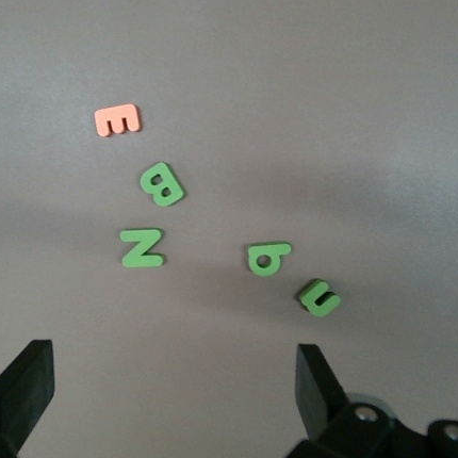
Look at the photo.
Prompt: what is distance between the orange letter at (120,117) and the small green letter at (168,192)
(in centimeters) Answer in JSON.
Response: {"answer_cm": 6.7}

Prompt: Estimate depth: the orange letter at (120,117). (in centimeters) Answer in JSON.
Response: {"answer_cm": 31.0}

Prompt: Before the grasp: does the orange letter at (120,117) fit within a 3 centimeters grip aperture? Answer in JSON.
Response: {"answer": true}

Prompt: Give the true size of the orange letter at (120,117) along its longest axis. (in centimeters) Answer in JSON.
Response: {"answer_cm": 3.2}

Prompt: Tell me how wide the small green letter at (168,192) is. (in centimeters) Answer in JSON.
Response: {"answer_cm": 2.4}

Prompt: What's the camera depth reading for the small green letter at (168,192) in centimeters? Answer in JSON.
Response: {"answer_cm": 32.1}

